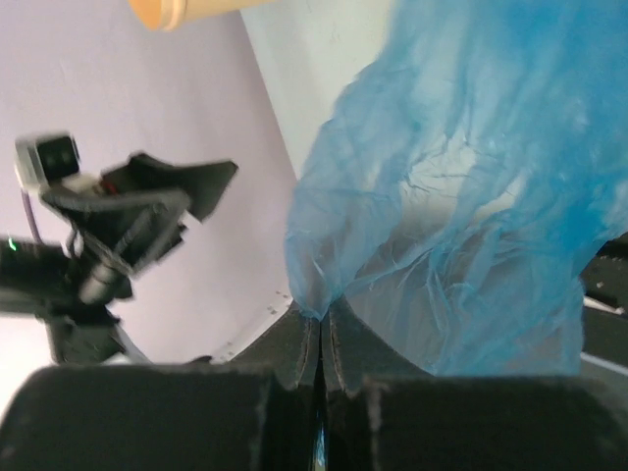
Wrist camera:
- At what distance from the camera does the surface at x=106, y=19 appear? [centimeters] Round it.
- 77 cm
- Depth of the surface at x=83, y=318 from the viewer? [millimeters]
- 431 mm
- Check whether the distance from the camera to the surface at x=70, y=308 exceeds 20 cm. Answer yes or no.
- Yes
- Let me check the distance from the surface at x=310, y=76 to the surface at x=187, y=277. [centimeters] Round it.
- 47 cm
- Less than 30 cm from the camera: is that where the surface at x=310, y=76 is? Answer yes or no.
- No
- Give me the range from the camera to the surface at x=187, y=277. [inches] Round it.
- 35 in
